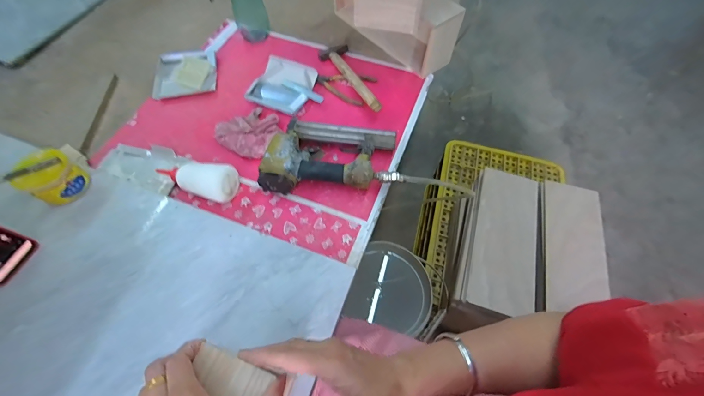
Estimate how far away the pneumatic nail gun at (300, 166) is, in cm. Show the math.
Edge pixels: (261, 159), (374, 173)
True span ≈ 21.1 cm
Apparent span = √((374 - 261)² + (173 - 159)²) = 114 px
Focal length ≈ 300 px
Depth = focal length · true span / apparent span = 300 · 21.1 / 114 = 55.5 cm
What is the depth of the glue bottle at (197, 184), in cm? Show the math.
Edge pixels: (155, 170), (239, 176)
True span ≈ 15.1 cm
Apparent span = √((239 - 155)² + (176 - 170)²) = 84 px
Depth = focal length · true span / apparent span = 300 · 15.1 / 84 = 53.9 cm
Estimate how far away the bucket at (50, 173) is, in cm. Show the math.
Edge pixels: (17, 162), (85, 192)
True span ≈ 12.6 cm
Apparent span = √((85 - 17)² + (192 - 162)²) = 74 px
Depth = focal length · true span / apparent span = 300 · 12.6 / 74 = 51.1 cm
